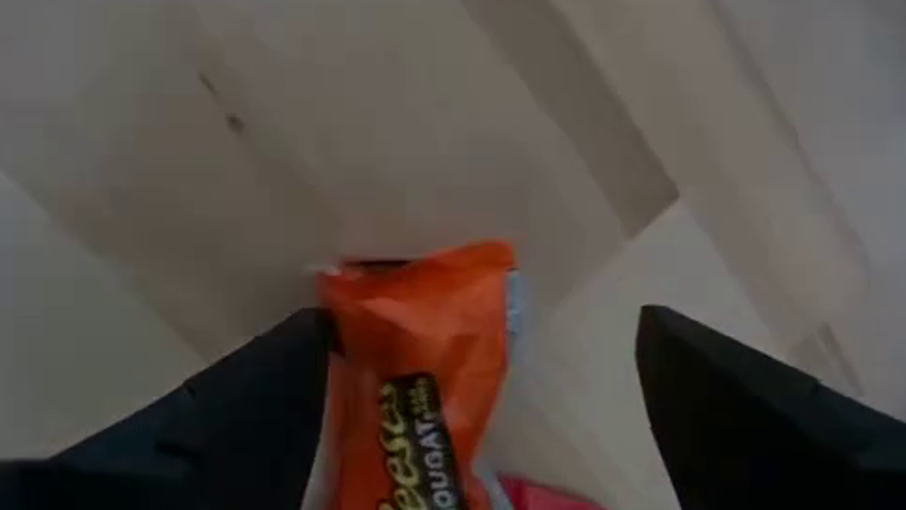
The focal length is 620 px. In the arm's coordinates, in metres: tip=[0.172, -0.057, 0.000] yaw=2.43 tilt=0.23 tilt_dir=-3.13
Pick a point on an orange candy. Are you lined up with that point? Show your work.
Orange candy: at (350, 393)
Going straight down, the gripper lands at: (472, 330)
Gap right in the picture ≈ -0.022 m
Gap up in the picture ≈ -0.010 m
Picture right, in the arm's axes = (cos(yaw), sin(yaw)) = (cos(2.43), sin(2.43)) = (-0.757, 0.653)
Picture up, in the arm's axes = (-sin(yaw), cos(yaw)) = (-0.653, -0.757)
Move = gap right · picture right + gap up · picture up = -0.022 · (-0.757, 0.653) + (-0.010) · (-0.653, -0.757) = (0.023, -0.007) m
New position = tip + move = (0.172, -0.057) + (0.023, -0.007) = (0.195, -0.064) m
Distance to move = √(0.023² + (-0.007)²) = 0.024 m
Lined up (within 0.02 m)? 0.024 ≥ 0.02, so no
